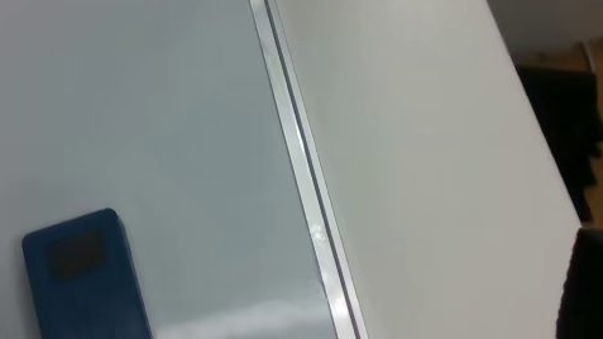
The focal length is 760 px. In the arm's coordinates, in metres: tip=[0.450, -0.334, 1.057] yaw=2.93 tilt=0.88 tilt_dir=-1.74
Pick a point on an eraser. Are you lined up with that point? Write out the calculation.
Eraser: at (92, 311)
Spot straight below the gripper: below the image
Gap right in the image ≈ -0.087 m
Gap up in the image ≈ 0.073 m
Image right, in the arm's axes = (cos(yaw), sin(yaw)) = (cos(2.93), sin(2.93)) = (-0.978, 0.210)
Image up, in the arm's axes = (-sin(yaw), cos(yaw)) = (-0.210, -0.978)
Move = gap right × image right + gap up × image up = -0.087 × (-0.978, 0.210) + 0.073 × (-0.210, -0.978) = (0.070, -0.090) m
Target = tip + move = (0.450, -0.334) + (0.070, -0.090) = (0.520, -0.424) m
Length of the move = √(0.070² + (-0.090)²) = 0.114 m
Lined up (within 0.02 m)? 0.114 ≥ 0.02, so no
